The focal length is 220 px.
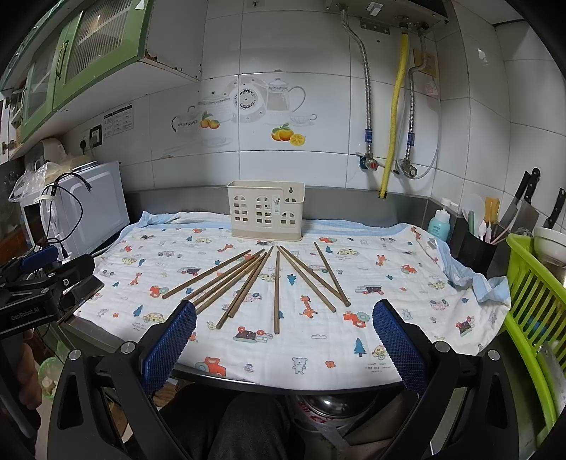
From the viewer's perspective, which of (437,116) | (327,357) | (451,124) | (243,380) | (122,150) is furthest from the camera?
(122,150)

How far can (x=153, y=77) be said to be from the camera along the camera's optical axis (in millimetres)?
364

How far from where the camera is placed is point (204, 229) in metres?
0.637

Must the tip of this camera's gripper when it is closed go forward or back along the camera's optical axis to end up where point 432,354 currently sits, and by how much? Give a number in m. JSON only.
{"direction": "back", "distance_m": 0.070}

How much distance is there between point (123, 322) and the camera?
11.52 inches

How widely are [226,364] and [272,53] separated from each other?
29.66 inches

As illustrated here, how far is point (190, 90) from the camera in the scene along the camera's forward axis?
523 millimetres

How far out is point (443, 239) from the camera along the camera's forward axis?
49.3 centimetres

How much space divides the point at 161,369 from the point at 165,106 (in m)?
0.770

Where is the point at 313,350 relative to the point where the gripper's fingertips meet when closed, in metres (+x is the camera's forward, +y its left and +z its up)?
(0.151, -0.043, -0.120)

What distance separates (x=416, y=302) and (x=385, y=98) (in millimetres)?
573

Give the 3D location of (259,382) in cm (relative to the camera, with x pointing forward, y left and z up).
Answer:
(23.3, 2.9, -18.0)

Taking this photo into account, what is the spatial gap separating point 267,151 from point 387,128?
379mm

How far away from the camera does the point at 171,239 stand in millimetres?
578

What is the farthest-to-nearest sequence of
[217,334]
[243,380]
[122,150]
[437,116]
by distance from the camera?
[122,150] → [437,116] → [217,334] → [243,380]

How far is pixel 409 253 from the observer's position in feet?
1.663

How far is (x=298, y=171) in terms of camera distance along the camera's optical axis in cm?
64.0

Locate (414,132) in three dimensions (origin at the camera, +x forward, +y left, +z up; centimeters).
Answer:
(53.7, -42.2, 34.5)

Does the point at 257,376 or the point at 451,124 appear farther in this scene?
the point at 451,124

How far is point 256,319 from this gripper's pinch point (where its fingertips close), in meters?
0.229

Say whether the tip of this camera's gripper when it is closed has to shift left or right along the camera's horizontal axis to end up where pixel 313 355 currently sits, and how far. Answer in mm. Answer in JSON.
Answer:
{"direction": "right", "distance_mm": 43}

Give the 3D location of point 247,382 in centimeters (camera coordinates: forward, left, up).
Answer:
(23.6, 4.5, -18.3)

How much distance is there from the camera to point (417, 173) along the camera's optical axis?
1.961ft

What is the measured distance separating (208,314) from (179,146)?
1.827 ft

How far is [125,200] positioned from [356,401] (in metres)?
1.050

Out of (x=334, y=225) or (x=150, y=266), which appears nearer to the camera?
(x=150, y=266)

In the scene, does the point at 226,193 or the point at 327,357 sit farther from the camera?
the point at 226,193
